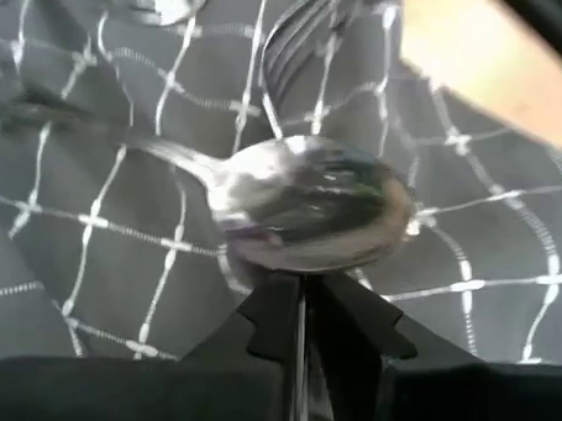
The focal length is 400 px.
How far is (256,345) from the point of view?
0.06 meters

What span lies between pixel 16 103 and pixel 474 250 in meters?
0.18

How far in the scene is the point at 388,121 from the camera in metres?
0.15

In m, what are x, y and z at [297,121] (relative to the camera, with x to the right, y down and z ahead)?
(0.006, -0.032, 0.147)

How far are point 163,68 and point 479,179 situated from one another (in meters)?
0.13

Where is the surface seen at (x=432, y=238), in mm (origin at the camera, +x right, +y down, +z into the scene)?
(52, 10, 140)

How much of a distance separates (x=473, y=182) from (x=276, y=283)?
0.10 metres

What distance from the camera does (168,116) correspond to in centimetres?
14.7

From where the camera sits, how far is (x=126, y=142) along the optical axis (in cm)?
14.8

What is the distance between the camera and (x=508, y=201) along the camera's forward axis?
151 millimetres

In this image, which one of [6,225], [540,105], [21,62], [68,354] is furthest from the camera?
[540,105]

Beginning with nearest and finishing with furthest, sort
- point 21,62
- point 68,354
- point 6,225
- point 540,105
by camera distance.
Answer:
point 68,354 < point 6,225 < point 21,62 < point 540,105

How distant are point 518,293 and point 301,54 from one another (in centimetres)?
11.3

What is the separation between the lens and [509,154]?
16.4 cm

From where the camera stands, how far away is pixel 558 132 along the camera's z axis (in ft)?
0.62

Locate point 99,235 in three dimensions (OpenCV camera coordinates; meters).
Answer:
(-0.063, 0.009, 0.135)

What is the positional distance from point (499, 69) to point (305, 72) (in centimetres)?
10.5

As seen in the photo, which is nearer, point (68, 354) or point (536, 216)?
point (68, 354)

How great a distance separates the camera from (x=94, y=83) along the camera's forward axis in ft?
0.52

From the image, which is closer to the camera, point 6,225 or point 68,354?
point 68,354

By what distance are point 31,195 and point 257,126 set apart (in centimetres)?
8.8

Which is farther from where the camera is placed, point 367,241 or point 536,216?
point 536,216

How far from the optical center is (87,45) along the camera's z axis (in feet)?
0.53
